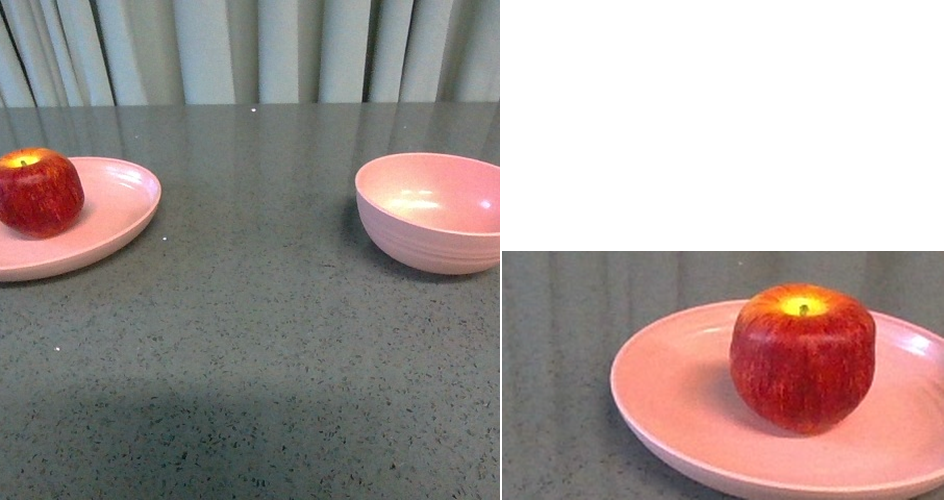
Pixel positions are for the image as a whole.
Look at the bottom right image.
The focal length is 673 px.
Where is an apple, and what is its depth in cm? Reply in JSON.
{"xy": [802, 359], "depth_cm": 30.4}
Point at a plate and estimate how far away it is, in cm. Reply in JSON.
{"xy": [924, 425], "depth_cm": 34.3}
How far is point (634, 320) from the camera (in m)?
0.472
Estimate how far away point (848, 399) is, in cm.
31.9
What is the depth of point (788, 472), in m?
0.311
